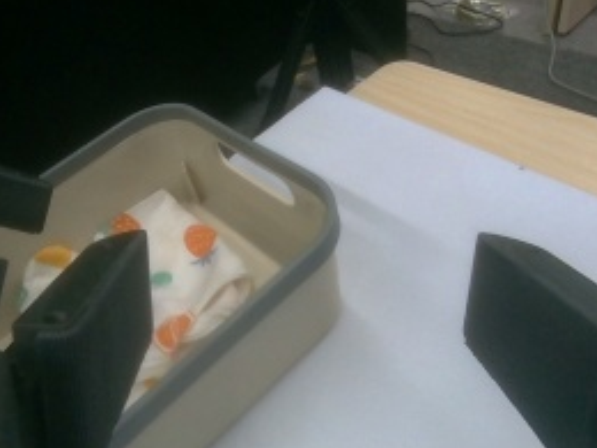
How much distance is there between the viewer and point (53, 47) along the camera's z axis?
2.838ft

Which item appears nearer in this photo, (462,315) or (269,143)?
(462,315)

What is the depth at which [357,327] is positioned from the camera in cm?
30.4

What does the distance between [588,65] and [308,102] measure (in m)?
1.32

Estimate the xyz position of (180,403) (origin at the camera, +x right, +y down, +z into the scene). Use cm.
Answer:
(-5.4, 8.2, 22.2)

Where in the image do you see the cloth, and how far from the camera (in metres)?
[180, 265], 0.341 metres

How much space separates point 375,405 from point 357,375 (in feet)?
0.06

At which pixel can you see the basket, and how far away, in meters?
(306,288), 0.253 meters

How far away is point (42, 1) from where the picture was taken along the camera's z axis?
81.4 centimetres

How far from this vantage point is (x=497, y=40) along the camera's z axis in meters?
1.61

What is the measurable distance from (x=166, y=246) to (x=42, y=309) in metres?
0.30

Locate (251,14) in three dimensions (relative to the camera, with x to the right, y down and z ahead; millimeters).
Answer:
(-124, -540, 1288)

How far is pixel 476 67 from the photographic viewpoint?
154.1cm

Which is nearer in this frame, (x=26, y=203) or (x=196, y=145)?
(x=26, y=203)

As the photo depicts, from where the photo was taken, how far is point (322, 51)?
1.49 metres

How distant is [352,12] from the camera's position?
134.2 cm

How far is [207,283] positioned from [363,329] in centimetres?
10.0

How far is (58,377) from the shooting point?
0.176 ft
